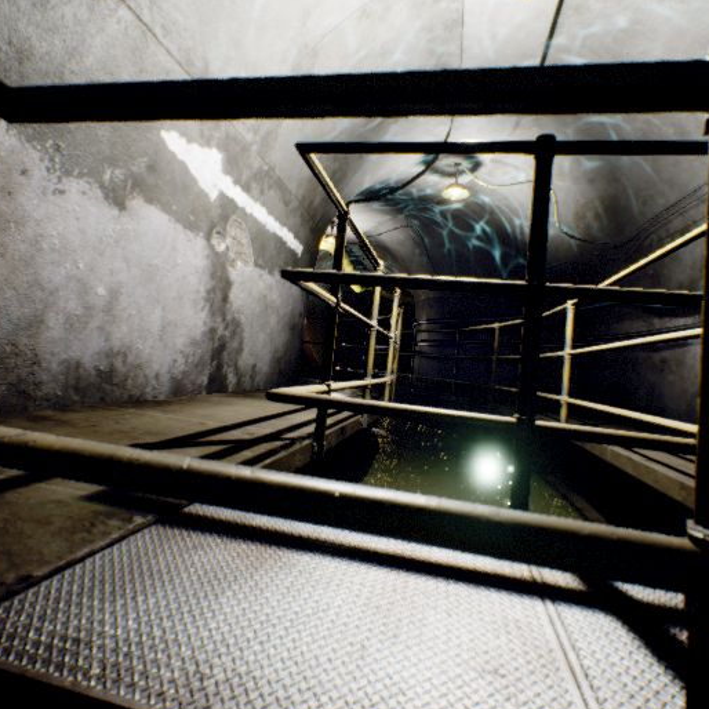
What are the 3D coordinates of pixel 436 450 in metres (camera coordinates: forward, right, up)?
(7.96, 1.46, -1.68)

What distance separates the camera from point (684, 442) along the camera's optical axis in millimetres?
1368

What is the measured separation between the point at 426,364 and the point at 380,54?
7.76 meters

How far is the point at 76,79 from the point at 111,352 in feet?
4.91

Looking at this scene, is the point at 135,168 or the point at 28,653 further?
the point at 135,168

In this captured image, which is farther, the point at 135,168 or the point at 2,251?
the point at 135,168

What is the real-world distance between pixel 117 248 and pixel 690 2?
4614 millimetres

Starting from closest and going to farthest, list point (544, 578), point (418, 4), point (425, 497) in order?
point (425, 497)
point (544, 578)
point (418, 4)

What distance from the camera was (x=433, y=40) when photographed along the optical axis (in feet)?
14.4

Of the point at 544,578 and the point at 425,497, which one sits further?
the point at 544,578

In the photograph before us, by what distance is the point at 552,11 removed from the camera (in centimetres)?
382

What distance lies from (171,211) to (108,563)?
2.76m

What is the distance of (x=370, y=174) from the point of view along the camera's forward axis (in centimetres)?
662

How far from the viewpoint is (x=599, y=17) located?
3829mm

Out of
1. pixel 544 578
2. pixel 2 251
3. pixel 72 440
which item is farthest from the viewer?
pixel 2 251

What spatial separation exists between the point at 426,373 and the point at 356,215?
4.22 meters

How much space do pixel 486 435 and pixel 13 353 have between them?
6.75 m

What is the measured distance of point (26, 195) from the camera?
2.06 m

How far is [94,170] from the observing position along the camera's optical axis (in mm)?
2399

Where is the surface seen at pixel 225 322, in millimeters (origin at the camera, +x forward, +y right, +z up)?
(4040, -1181, 308)

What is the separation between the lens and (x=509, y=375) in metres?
8.88

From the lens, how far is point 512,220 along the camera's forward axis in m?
7.99

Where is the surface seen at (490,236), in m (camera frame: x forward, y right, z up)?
(8.77, 2.75, 2.40)
